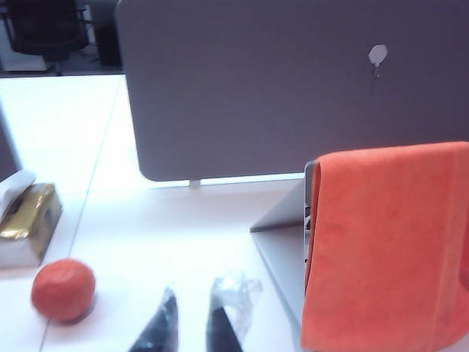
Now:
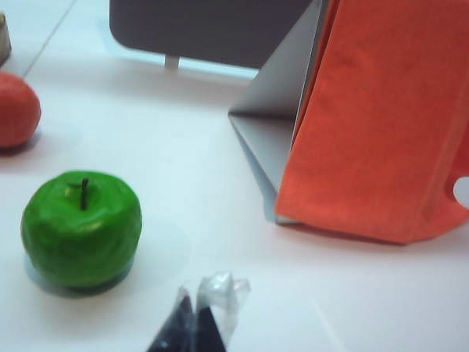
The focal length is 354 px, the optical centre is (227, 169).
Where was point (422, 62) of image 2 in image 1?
[404, 210]
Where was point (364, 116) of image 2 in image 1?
[363, 260]
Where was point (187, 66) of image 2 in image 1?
[208, 182]
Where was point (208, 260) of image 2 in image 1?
out of view
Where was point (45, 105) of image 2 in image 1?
[97, 263]
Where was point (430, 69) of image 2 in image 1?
[413, 212]
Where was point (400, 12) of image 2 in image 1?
[374, 180]
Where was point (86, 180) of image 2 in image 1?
out of view
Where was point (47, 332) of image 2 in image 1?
out of view
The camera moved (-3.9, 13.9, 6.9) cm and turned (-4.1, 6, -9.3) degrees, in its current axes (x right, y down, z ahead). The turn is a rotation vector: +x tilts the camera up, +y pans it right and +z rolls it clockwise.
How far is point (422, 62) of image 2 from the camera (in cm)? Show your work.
In image 1: (404, 210)
Lens distortion: small
With the camera's turn undone = (404, 210) rotated by (4.1, -6, 9.3) degrees = (352, 207)
Disparity in y = 207 − 62 = 145 px
Pixels from centre = 207 − 169 = 38 px
Depth = (focal length × move down − pixels from centre × move ahead) / disparity = (354 × 13.9 − 38 × 6.9) / 145 = (4920.6 − 262.2) / 145 = 4658.4 / 145 = 32.1 cm
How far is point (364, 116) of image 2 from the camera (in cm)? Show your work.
In image 1: (363, 260)
Lens distortion: small
With the camera's turn undone = (363, 260) rotated by (4.1, -6, 9.3) degrees = (307, 248)
Disparity in y = 248 − 116 = 132 px
Pixels from centre = 248 − 169 = 79 px
Depth = (focal length × move down − pixels from centre × move ahead) / disparity = (354 × 13.9 − 79 × 6.9) / 132 = (4920.6 − 545.1) / 132 = 4375.5 / 132 = 33.1 cm
